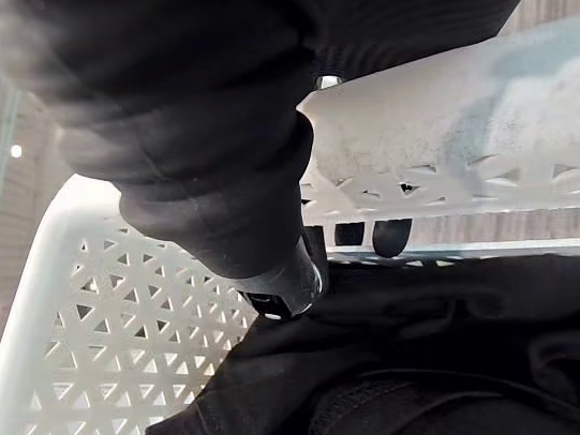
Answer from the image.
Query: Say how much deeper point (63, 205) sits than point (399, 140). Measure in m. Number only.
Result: 0.043
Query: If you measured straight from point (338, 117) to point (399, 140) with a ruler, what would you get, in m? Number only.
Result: 0.016
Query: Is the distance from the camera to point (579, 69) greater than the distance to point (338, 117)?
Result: No
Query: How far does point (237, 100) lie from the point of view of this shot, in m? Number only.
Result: 0.051
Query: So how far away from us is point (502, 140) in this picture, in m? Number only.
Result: 0.066
